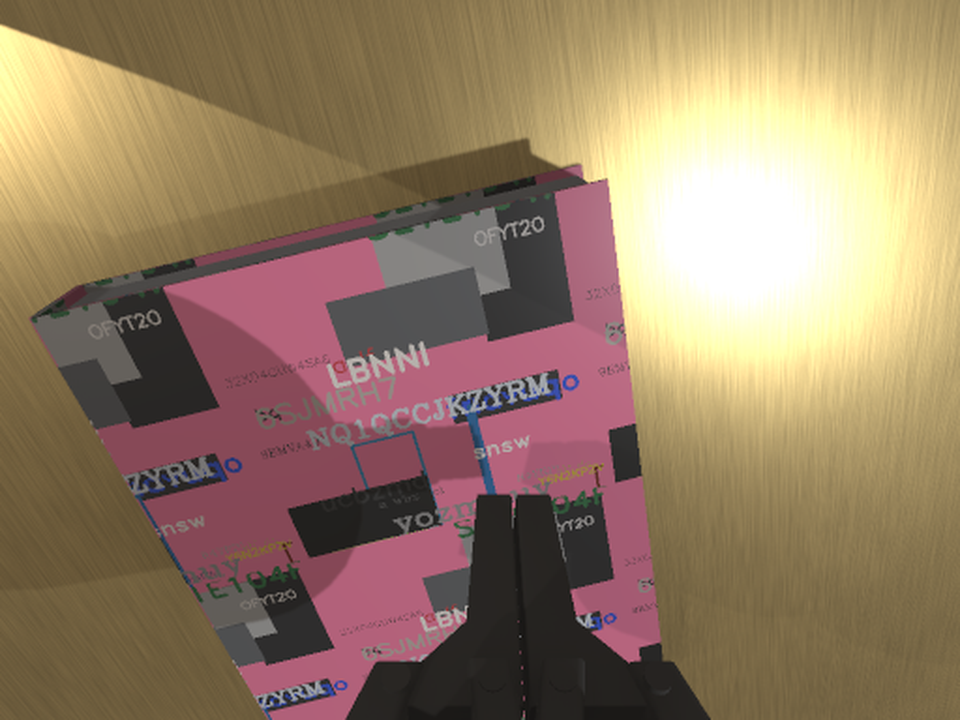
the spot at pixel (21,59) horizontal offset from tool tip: Left by 0.10 metres
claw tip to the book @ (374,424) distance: 0.04 metres
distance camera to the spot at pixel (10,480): 0.16 metres
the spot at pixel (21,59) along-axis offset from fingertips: 0.05 metres
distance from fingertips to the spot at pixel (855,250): 0.11 metres
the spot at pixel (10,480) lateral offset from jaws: Left by 0.13 metres
